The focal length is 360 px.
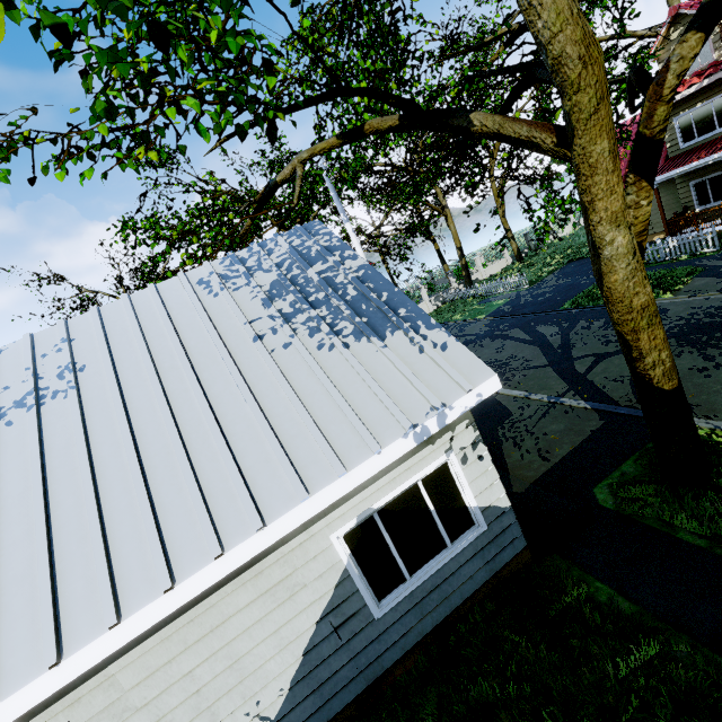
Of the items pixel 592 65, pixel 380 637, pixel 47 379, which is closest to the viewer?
pixel 592 65

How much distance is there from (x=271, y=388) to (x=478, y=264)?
107 feet

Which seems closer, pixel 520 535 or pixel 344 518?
pixel 344 518

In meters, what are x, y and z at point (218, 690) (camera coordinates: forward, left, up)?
(4.07, 1.61, -3.72)

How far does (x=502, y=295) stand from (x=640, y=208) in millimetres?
21860

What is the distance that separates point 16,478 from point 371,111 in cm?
865

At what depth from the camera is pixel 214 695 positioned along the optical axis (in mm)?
4062

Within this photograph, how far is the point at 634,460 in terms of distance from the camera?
22.2ft

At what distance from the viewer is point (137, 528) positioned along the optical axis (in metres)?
3.80

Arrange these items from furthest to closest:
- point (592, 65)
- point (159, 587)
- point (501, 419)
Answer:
point (501, 419) > point (592, 65) > point (159, 587)

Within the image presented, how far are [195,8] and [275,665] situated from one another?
21.2 ft

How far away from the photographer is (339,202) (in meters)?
12.5

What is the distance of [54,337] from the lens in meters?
5.68

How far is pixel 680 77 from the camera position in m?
4.21

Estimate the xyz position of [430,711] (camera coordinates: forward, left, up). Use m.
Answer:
(4.31, -0.83, -4.18)

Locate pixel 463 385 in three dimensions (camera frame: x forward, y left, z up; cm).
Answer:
(457, -129, -31)

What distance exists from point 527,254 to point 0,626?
3888cm

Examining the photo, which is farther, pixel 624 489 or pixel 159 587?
pixel 624 489

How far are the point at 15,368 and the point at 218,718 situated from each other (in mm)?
5404

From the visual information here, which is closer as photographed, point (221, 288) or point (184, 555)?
point (184, 555)

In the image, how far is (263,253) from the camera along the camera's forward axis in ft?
21.7

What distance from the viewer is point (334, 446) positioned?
422 cm

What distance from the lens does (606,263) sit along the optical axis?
4703 mm
